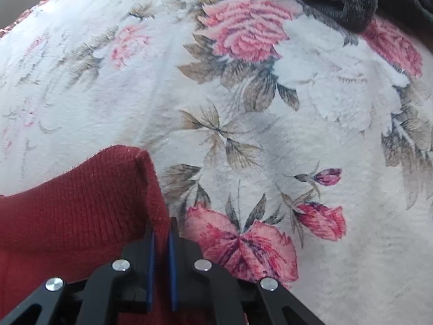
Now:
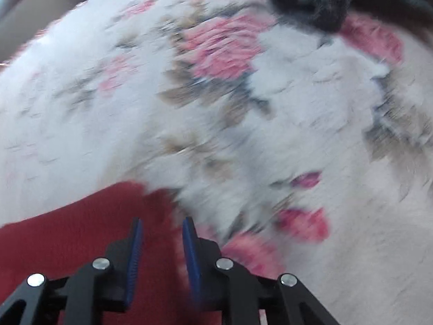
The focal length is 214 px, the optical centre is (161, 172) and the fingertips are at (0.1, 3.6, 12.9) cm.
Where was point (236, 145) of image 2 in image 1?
[259, 131]
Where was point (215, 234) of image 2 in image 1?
[235, 219]
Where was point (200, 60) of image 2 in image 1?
[223, 38]
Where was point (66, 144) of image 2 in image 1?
[71, 113]
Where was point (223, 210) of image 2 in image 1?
[243, 196]
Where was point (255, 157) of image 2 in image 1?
[279, 145]
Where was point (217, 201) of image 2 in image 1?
[238, 186]
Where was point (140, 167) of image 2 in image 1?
[156, 141]
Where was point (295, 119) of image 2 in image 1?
[321, 112]
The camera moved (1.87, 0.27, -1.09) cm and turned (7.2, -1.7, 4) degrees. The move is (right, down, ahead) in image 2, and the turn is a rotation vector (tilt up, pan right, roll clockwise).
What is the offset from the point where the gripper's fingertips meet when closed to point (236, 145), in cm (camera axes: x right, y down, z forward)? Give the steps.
In image 1: (259, 131)
Lens distortion: too large to triangulate
Depth ≈ 15.5 cm
Right of the camera ≈ 5.7 cm
Down from the camera ≈ -2.0 cm
Offset = (right, down, depth) − fingertips = (5.7, -2.0, 15.5) − (0.1, 3.6, 12.9) = (5.6, -5.6, 2.6) cm
Between the fingers? no
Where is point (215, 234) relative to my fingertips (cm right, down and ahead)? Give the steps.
In image 1: (235, 219)
Lens distortion: too large to triangulate
Depth ≈ 13.8 cm
Right of the camera ≈ 3.6 cm
Down from the camera ≈ 4.2 cm
Offset = (right, down, depth) − fingertips = (3.6, 4.2, 13.8) − (0.1, 3.6, 12.9) = (3.5, 0.6, 0.9) cm
Between the fingers? maybe
